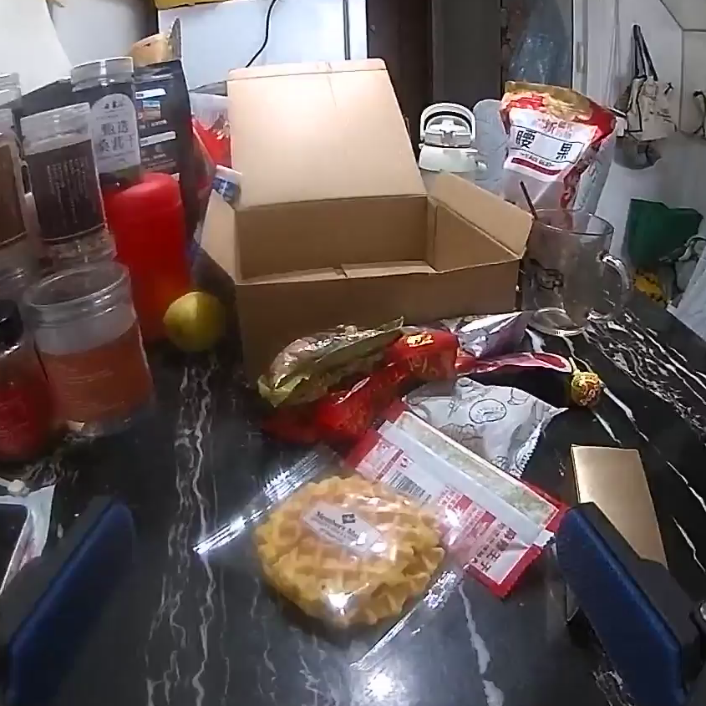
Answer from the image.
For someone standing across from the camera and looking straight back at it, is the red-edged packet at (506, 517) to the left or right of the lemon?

left

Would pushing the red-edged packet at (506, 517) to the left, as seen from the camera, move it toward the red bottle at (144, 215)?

yes

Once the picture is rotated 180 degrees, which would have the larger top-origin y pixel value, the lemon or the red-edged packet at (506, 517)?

the lemon

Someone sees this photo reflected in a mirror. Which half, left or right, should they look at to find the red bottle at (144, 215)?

right

